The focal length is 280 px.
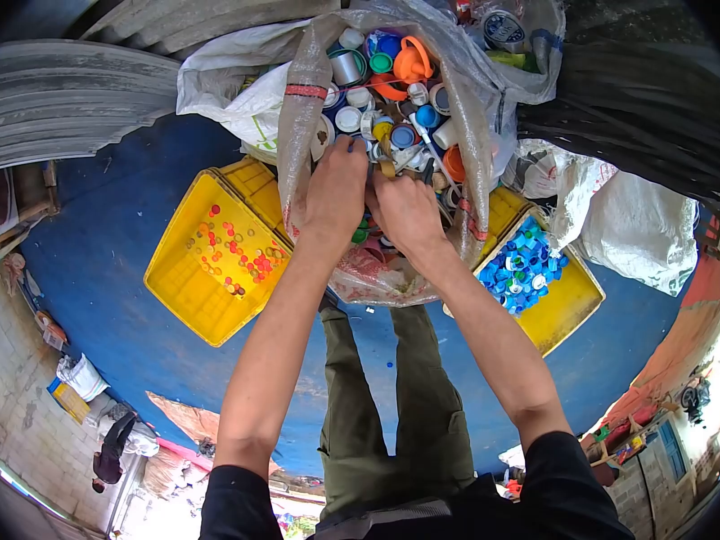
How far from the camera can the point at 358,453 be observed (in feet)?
1.700

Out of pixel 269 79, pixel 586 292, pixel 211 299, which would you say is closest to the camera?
pixel 269 79

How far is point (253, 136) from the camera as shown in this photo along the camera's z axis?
0.536m

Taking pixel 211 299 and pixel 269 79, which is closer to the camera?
pixel 269 79

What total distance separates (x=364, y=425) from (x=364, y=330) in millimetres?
734

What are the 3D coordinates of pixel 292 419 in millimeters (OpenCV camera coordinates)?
(-549, 1217, 1961)

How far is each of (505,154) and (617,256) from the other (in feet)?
1.319

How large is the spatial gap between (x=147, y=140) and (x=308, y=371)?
1.546 metres

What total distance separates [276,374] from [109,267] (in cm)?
181.6

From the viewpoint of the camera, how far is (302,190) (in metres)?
0.343

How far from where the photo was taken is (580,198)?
415 millimetres

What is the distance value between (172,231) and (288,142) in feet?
2.308

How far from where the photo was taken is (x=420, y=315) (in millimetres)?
742

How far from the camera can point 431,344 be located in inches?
25.94

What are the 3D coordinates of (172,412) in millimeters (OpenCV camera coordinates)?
(-2118, 1606, 2273)

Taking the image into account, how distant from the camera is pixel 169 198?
1010 mm

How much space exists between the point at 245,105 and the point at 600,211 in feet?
2.697

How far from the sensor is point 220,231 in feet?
3.433

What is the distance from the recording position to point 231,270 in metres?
1.154

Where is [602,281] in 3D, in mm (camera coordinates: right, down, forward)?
(1273, 57, 1026)

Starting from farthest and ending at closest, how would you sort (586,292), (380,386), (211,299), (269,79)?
(380,386)
(211,299)
(586,292)
(269,79)
